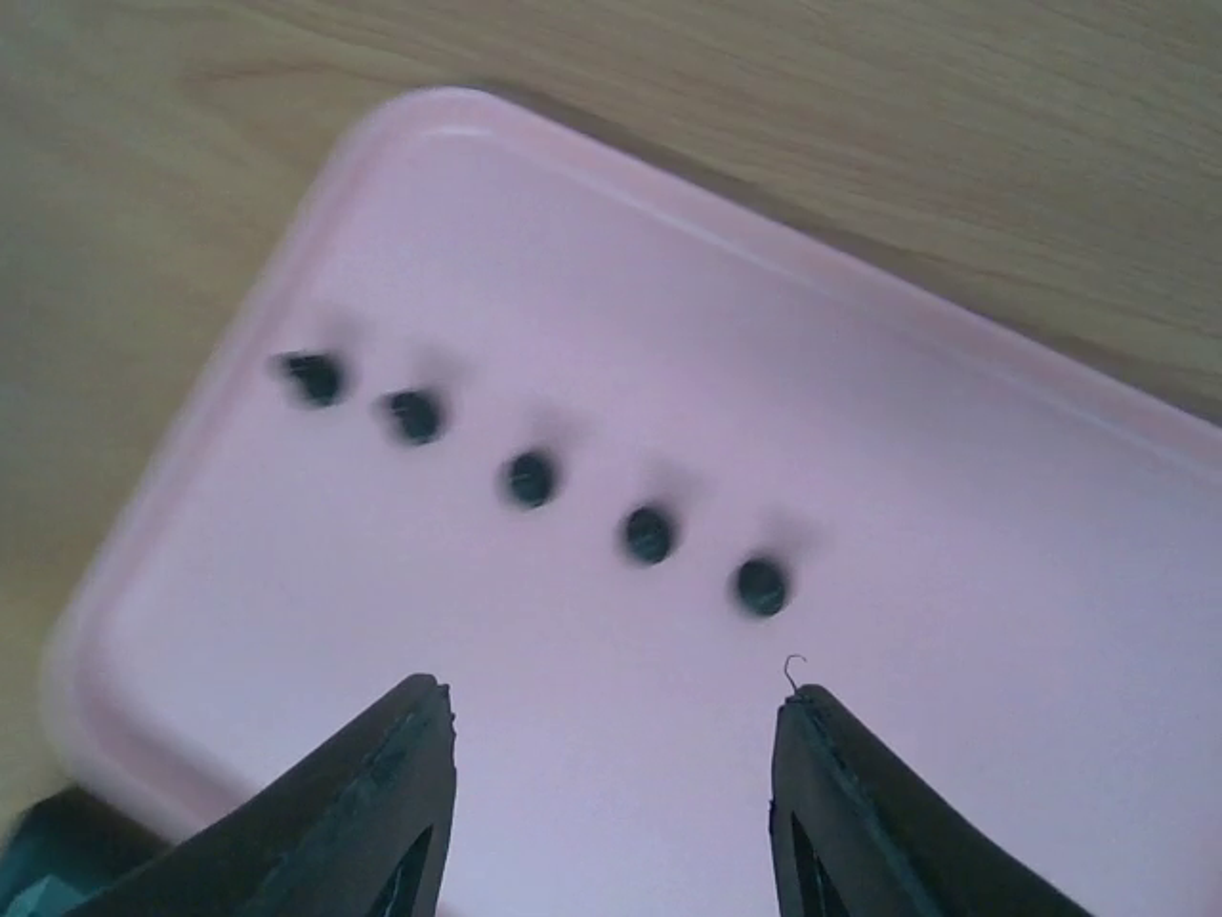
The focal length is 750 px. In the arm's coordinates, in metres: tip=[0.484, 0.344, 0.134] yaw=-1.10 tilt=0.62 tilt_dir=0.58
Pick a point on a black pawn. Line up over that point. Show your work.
Black pawn: at (760, 583)
Spot straight below the gripper: (654, 648)
Gap right in the image ~ 0.028 m
Gap up in the image ~ 0.018 m
Image right, in the arm's axes = (cos(yaw), sin(yaw)) = (cos(-1.10), sin(-1.10)) = (0.454, -0.891)
Image up, in the arm's axes = (-sin(yaw), cos(yaw)) = (0.891, 0.454)
Move = gap right * image right + gap up * image up = 0.028 * (0.454, -0.891) + 0.018 * (0.891, 0.454) = (0.029, -0.017) m
New position = tip + move = (0.484, 0.344) + (0.029, -0.017) = (0.513, 0.327) m
Length of the move = sqrt(0.029**2 + (-0.017)**2) = 0.034 m
Lined up to begin with (within 0.02 m)? 0.034 >= 0.02, so no
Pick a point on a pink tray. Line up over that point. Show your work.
Pink tray: at (990, 520)
Spot straight below the gripper: (654, 648)
Gap right in the image ~ 0.091 m
Gap up in the image ~ 0.035 m
Image right, in the arm's axes = (cos(yaw), sin(yaw)) = (cos(-1.10), sin(-1.10)) = (0.454, -0.891)
Image up, in the arm's axes = (-sin(yaw), cos(yaw)) = (0.891, 0.454)
Move = gap right * image right + gap up * image up = 0.091 * (0.454, -0.891) + 0.035 * (0.891, 0.454) = (0.072, -0.065) m
New position = tip + move = (0.484, 0.344) + (0.072, -0.065) = (0.556, 0.279) m
Length of the move = sqrt(0.072**2 + (-0.065)**2) = 0.097 m
Lined up to begin with (within 0.02 m)? 0.097 >= 0.02, so no
